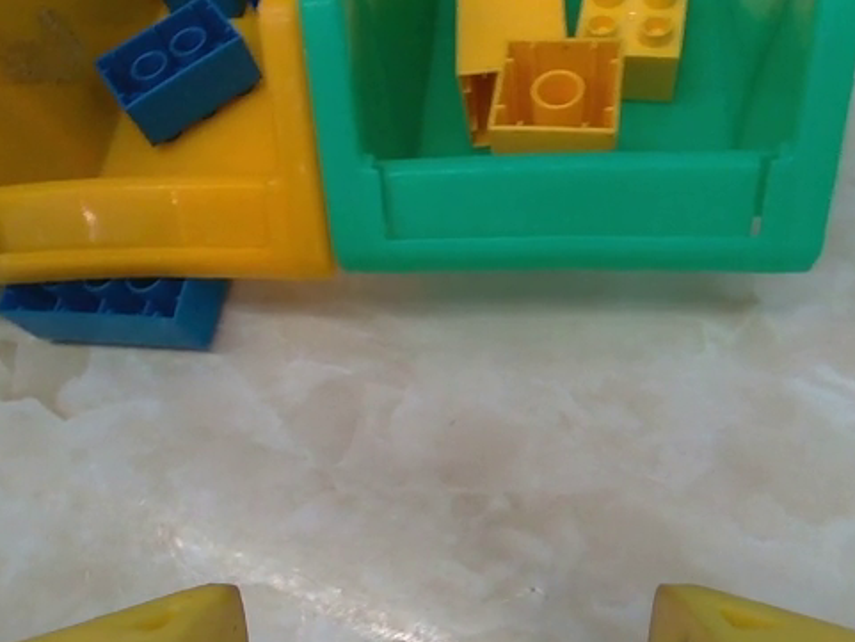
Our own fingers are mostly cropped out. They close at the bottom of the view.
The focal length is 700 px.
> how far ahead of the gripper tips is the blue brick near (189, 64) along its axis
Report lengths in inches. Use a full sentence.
Along where the gripper points, the separation between its tips and the blue brick near (189, 64) is 8 inches.
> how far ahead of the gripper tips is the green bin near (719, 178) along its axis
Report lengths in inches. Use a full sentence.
Along where the gripper points, the separation between its tips and the green bin near (719, 178) is 4 inches.
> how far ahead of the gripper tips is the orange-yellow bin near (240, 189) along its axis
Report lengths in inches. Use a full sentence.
Along where the gripper points, the separation between its tips and the orange-yellow bin near (240, 189) is 5 inches.
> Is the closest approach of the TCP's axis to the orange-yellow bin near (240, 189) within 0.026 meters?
No.
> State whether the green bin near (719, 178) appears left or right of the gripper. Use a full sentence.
With respect to the fingers, the green bin near (719, 178) is located on the right.
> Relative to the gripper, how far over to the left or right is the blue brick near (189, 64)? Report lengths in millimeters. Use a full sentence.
Lining my fingers up with the blue brick near (189, 64) takes a sideways move of 90 millimeters left.
